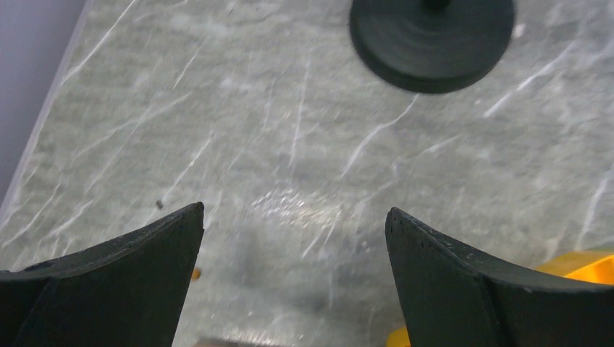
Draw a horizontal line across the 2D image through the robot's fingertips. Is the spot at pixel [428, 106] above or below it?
In the 2D image, the spot at pixel [428, 106] is above the robot's fingertips.

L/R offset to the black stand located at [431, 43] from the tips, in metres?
It comes to 0.087 metres right.

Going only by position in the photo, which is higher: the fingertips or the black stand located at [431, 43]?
In the photo, the black stand located at [431, 43] appears higher than the fingertips.

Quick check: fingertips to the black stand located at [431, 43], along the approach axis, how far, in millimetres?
115 millimetres from the fingertips.

